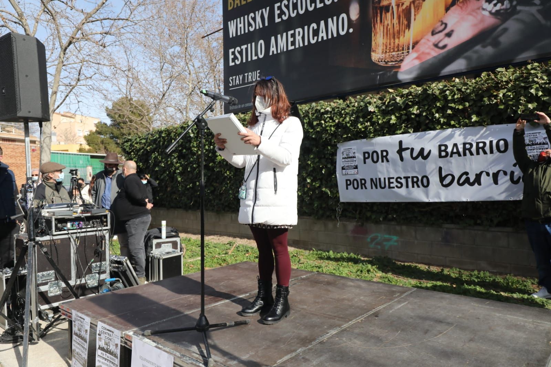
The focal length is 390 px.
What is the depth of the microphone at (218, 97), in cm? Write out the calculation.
Opposite edges: (199, 92), (237, 102)
True size across the view ≈ 28.0 cm
Size in the image = √((237 - 199)² + (102 - 92)²) = 39 px
Distance = focal length × true size / size in the image = 390 × 28.0 / 39 = 280.0 cm
